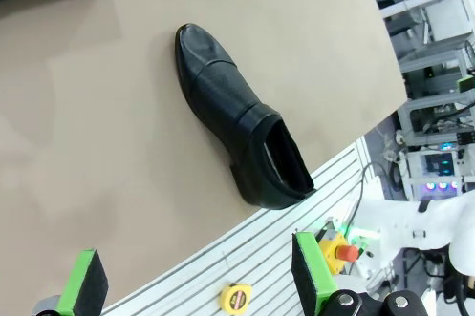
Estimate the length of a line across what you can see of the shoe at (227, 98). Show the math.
True size ≈ 26.9 cm
Opposite edges: (184, 24), (290, 205)
Size in pixels = √((290 - 184)² + (205 - 24)²) = 210 px
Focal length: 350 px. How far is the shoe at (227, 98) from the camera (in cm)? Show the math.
Distance = focal length × true size / size in pixels = 350 × 26.9 / 210 = 44.8 cm
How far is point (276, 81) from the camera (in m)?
0.539
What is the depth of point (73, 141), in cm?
37.8
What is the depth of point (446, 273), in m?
2.150
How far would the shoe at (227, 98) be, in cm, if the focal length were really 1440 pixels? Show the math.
Distance = focal length × true size / size in pixels = 1440 × 26.9 / 210 = 184.5 cm
